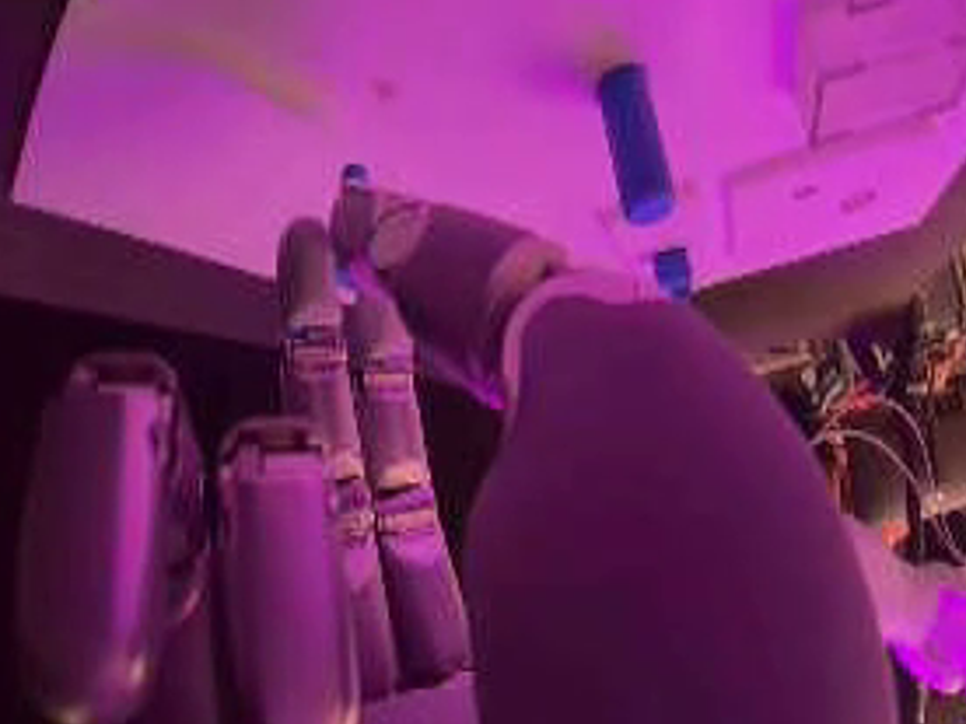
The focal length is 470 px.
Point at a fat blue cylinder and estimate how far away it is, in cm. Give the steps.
Location: (631, 131)
Edge pixels: (621, 68), (652, 223)
Span in pixels = √((652 - 621)² + (223 - 68)²) = 158 px
Actual span ≈ 4.0 cm
Depth = focal length × actual span / span in pixels = 470 × 4.0 / 158 = 11.9 cm
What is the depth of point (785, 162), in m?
0.183
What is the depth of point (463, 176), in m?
0.173
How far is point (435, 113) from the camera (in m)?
0.137
